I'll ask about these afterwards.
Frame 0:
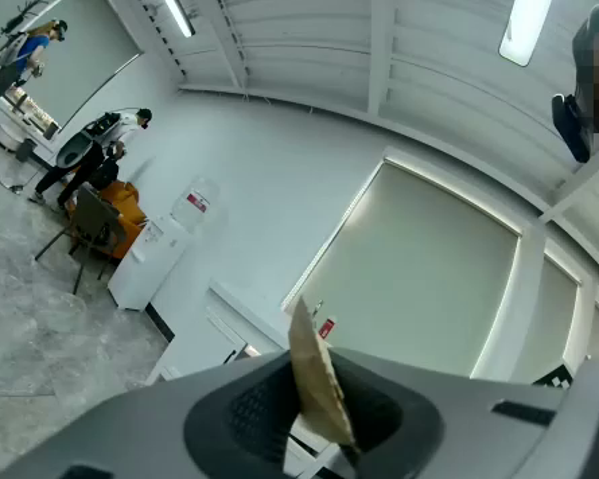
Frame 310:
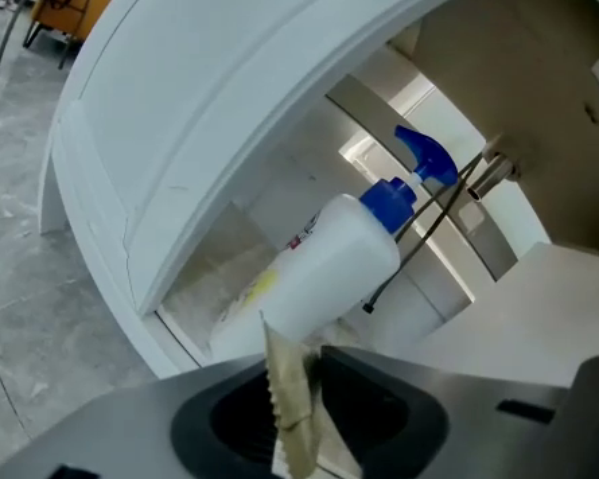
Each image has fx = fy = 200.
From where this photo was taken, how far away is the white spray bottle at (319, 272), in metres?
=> 0.1 meters.
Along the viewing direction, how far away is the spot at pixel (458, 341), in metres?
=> 0.2 meters.
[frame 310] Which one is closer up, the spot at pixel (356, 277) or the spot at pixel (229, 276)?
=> The spot at pixel (356, 277).
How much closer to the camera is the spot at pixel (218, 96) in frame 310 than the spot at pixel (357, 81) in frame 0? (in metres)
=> 1.7 meters.
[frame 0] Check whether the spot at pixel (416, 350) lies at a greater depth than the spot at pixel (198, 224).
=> Nope.
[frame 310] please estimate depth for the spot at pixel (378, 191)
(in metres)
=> 0.1 meters.
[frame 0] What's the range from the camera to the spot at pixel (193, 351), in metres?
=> 0.9 meters.
